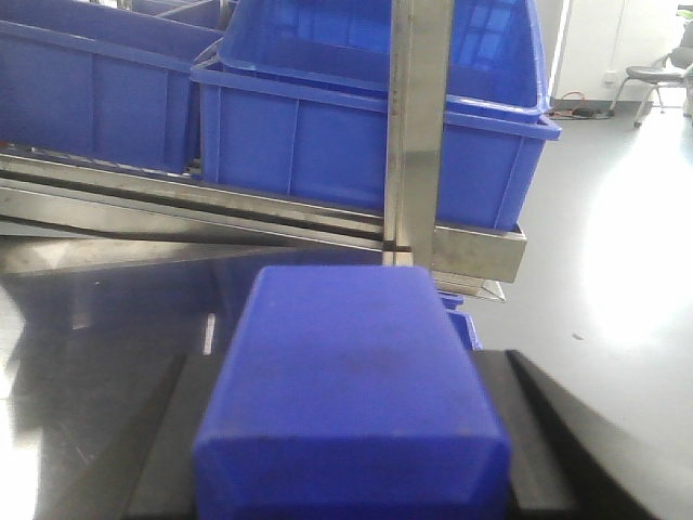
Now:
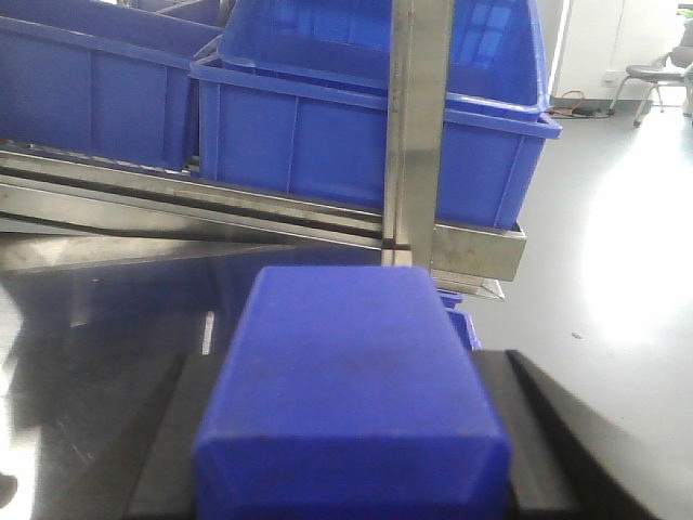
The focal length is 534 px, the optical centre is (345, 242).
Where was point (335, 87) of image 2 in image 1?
[335, 89]
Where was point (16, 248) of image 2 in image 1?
[19, 251]
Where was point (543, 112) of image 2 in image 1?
[542, 113]
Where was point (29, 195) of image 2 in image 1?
[31, 198]
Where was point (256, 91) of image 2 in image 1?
[256, 94]
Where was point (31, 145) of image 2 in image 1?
[33, 149]
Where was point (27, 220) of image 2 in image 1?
[28, 223]
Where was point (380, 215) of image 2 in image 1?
[381, 217]
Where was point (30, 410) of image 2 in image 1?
[33, 412]
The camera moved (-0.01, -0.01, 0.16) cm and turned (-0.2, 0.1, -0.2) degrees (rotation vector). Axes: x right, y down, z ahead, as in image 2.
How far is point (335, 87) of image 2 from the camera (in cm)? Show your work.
Same point in image 1: (335, 89)
Lens distortion: small
With the camera's turn undone = (335, 89) rotated by (0.2, -0.1, 0.2) degrees = (335, 87)
Parallax in x = 335 − 335 = 0 px, too small to triangulate
Depth by eye ≈ 67.4 cm
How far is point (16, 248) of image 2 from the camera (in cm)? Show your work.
Same point in image 1: (19, 251)
Lens distortion: small
With the camera's turn undone = (19, 251) rotated by (0.2, -0.1, 0.2) degrees = (18, 248)
Parallax in x = 18 − 16 = 2 px, too small to triangulate
Depth by eye ≈ 65.6 cm
